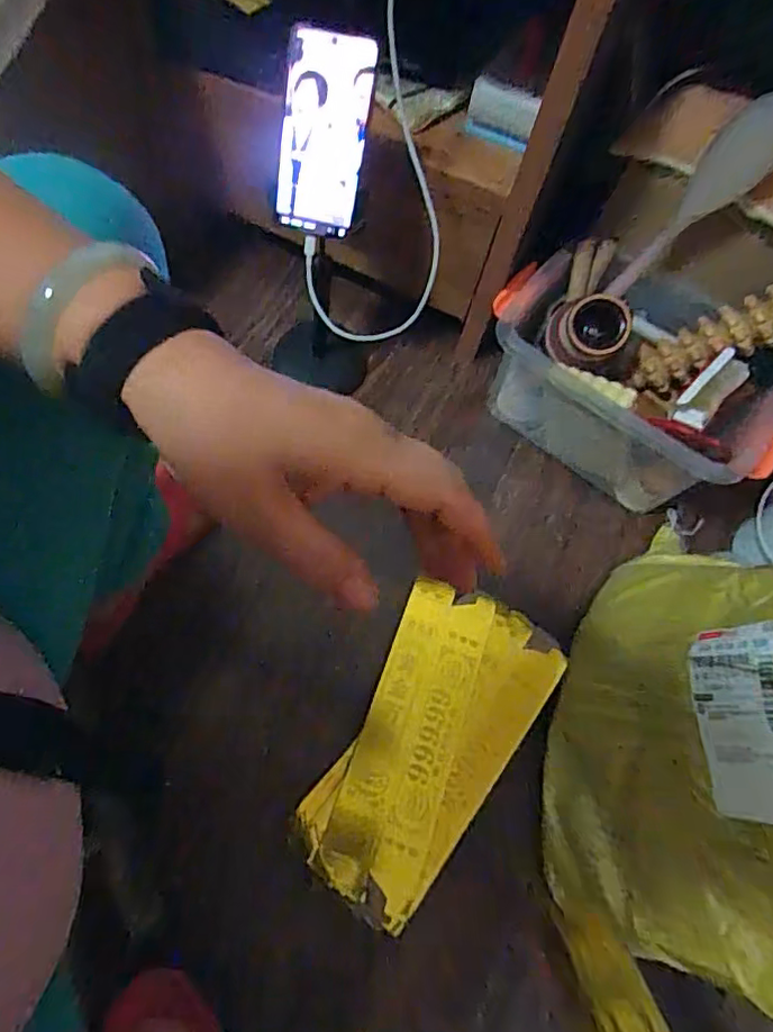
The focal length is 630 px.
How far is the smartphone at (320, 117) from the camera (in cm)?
54.3
